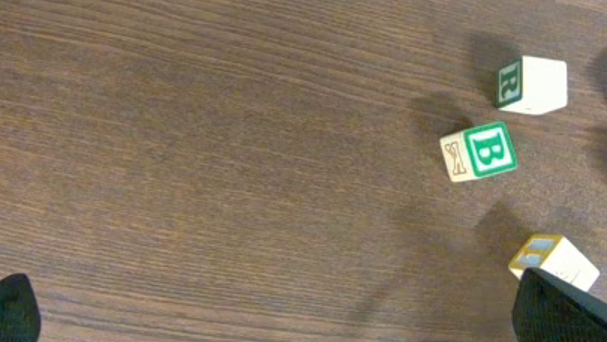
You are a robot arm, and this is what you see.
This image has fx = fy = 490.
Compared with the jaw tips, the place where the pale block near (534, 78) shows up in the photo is higher.
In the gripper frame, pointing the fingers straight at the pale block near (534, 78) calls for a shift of 161mm to the right and 35mm down.
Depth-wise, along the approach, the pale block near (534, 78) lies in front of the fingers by 219mm.
